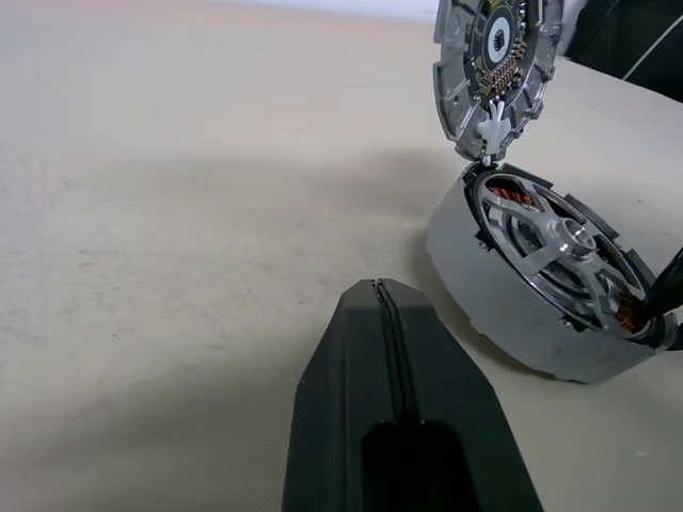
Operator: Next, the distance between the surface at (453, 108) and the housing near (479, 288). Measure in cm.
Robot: about 7.2 cm
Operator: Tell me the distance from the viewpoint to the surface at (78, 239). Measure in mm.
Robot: about 158 mm
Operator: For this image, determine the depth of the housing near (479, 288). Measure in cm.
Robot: about 14.3 cm
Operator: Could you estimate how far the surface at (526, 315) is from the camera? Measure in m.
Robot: about 0.136 m
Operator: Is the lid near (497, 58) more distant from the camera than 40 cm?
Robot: nope
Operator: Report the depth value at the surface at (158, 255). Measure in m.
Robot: about 0.158 m
